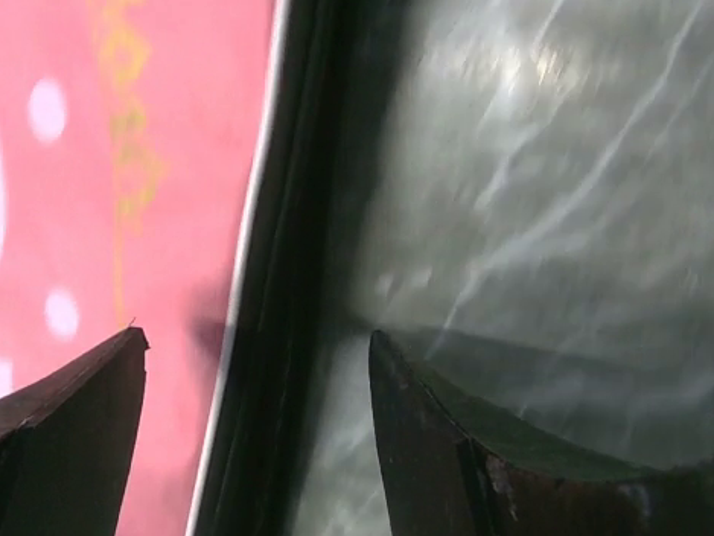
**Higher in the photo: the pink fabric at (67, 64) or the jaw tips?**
the pink fabric at (67, 64)

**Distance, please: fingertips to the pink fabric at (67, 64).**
0.096 m

